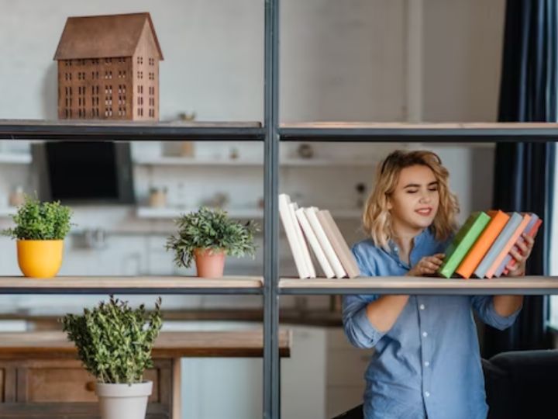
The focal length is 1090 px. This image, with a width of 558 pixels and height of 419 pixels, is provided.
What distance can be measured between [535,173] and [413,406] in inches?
114

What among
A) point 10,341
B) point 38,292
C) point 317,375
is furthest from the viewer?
point 317,375

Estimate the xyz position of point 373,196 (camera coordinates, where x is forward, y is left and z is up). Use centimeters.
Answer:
(317, -27, 4)

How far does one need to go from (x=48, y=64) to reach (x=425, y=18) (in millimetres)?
2559

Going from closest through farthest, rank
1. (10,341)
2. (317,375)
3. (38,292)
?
(38,292), (10,341), (317,375)

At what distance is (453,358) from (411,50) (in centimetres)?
450

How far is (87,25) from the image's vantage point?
3049mm

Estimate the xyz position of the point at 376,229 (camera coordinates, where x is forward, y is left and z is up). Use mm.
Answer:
(3150, -279, -57)

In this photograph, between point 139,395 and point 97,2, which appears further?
point 97,2

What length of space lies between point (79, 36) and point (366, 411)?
52.6 inches

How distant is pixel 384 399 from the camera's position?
3.09 meters

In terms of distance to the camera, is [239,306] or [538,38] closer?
[538,38]

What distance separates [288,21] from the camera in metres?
7.47

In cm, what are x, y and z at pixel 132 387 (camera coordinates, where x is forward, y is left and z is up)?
(290, 39, -47)

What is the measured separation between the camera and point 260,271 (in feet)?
24.1

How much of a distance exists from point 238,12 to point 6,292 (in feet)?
16.0

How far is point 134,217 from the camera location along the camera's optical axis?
7.44 meters

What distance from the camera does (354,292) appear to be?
2.93 m

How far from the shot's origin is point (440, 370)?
121 inches

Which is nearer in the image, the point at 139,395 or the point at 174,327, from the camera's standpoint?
the point at 139,395

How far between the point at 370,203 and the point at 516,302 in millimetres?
493

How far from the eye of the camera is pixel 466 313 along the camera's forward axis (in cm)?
316

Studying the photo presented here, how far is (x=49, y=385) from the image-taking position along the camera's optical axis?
4689mm
